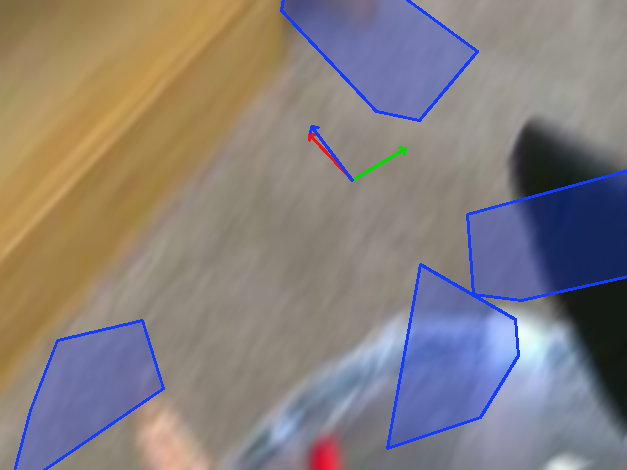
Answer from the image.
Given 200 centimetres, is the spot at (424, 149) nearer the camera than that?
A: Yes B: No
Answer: A
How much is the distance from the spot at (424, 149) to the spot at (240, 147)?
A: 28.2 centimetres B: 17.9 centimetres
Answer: B
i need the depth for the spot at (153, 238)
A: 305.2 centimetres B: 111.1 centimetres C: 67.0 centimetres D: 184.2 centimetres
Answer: C
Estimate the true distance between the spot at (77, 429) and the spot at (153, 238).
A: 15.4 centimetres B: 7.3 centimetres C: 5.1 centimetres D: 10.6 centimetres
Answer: A
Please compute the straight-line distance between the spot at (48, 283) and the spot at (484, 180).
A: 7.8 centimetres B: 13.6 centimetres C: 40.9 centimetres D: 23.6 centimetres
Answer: C
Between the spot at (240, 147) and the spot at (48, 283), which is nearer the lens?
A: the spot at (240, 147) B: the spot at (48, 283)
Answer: B
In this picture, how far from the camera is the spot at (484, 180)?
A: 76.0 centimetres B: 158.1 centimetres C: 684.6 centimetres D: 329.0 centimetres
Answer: A
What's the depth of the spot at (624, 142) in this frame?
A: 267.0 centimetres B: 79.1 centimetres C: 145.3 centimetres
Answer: B
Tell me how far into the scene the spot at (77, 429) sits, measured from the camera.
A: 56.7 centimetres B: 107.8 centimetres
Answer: A
